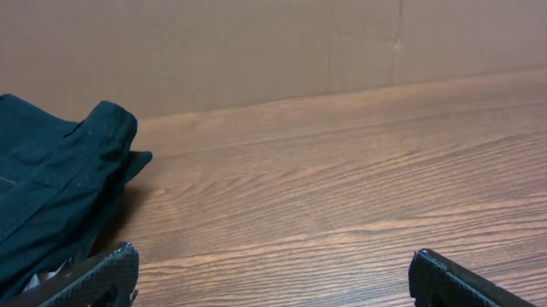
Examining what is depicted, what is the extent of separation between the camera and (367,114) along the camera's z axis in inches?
21.09

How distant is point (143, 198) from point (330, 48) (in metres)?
0.447

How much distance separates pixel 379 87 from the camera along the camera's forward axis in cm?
64.3

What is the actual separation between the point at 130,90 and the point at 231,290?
0.459 metres

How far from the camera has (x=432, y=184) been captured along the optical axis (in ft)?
1.185

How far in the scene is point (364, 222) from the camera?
1.047ft

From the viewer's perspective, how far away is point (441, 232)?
0.977 feet

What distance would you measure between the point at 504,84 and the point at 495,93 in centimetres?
6.3

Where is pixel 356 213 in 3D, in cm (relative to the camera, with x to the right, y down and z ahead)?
(9.6, 6.9, 33.2)

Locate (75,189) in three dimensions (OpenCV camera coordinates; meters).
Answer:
(-0.170, 0.031, 0.246)

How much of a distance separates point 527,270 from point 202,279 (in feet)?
0.978

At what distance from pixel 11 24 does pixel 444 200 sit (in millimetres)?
702

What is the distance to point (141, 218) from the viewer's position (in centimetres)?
35.0

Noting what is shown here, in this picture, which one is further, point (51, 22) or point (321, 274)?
point (51, 22)

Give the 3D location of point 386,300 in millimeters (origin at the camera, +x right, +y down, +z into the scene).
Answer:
(97, 126, 243)

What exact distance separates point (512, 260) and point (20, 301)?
35.2 centimetres

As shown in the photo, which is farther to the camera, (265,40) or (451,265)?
(265,40)

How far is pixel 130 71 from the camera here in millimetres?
546

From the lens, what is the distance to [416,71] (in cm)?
64.3

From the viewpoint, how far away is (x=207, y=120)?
1.869ft

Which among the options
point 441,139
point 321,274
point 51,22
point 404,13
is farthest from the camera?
point 404,13

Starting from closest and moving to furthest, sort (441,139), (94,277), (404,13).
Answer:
1. (94,277)
2. (441,139)
3. (404,13)

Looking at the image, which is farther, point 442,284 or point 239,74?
point 239,74
